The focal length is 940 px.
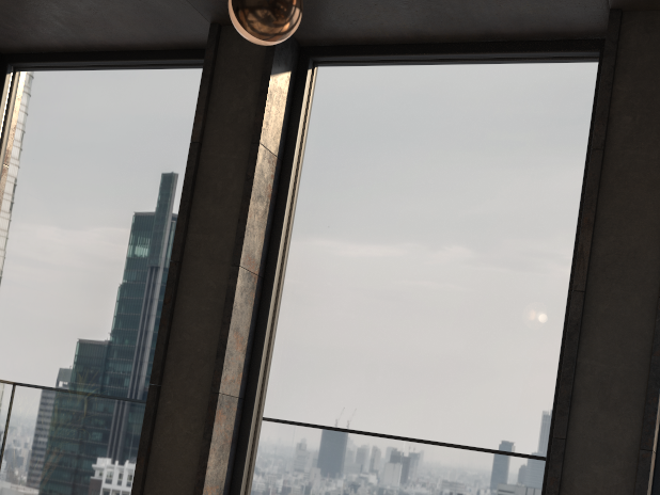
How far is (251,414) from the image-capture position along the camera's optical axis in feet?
14.7

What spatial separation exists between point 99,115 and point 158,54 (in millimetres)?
474

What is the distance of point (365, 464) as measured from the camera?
426 cm

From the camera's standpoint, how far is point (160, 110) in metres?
5.19

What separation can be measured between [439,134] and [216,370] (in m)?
1.53

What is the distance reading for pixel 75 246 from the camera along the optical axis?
204 inches

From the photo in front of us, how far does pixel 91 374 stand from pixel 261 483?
1157 mm

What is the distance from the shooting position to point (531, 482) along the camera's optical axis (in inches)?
156

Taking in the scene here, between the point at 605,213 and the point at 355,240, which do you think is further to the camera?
the point at 355,240

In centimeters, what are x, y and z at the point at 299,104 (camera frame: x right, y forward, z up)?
(-15, 483, 71)

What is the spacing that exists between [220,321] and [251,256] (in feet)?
1.15

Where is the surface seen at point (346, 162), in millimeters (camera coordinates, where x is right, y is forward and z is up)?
(81, 4697, 408)

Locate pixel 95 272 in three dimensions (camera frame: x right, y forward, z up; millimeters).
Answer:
(-1258, 5095, -137)

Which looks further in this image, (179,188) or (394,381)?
(179,188)

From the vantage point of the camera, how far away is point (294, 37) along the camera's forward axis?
484 cm

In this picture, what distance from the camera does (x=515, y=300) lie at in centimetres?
421

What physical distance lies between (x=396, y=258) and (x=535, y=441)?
3.52 feet

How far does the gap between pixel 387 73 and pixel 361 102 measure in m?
0.19

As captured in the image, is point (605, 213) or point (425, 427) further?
point (425, 427)

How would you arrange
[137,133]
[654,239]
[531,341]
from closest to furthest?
[654,239], [531,341], [137,133]

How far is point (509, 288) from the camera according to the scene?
13.9 ft

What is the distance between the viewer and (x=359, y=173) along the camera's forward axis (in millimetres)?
4656

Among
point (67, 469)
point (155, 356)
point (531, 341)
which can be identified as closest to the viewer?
point (531, 341)
